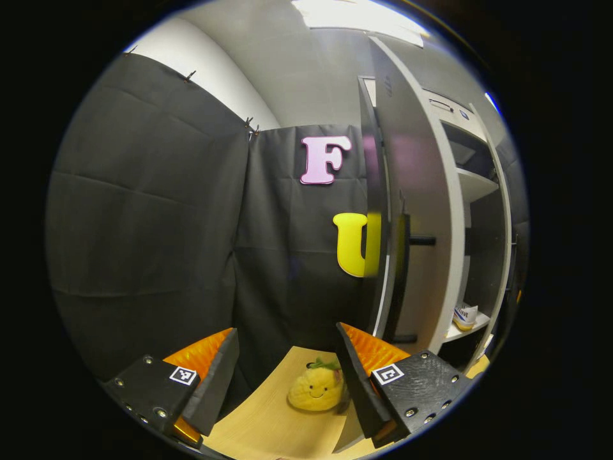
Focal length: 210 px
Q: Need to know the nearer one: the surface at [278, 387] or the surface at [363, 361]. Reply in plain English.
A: Between the surface at [278, 387] and the surface at [363, 361], the one closer to the camera is the surface at [363, 361].
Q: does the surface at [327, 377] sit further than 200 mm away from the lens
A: Yep
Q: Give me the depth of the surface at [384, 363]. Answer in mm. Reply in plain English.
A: The surface at [384, 363] lies at roughly 85 mm from the camera.
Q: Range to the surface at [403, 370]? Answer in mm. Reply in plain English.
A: From the lens, the surface at [403, 370] is about 66 mm away.
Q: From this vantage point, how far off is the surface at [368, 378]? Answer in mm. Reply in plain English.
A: The surface at [368, 378] lies at roughly 71 mm from the camera.
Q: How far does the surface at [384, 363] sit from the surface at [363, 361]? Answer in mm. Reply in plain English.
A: From the surface at [363, 361] to the surface at [384, 363] it is 13 mm.
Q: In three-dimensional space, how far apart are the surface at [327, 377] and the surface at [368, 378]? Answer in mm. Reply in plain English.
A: The surface at [368, 378] lies at a distance from the surface at [327, 377] of about 570 mm.
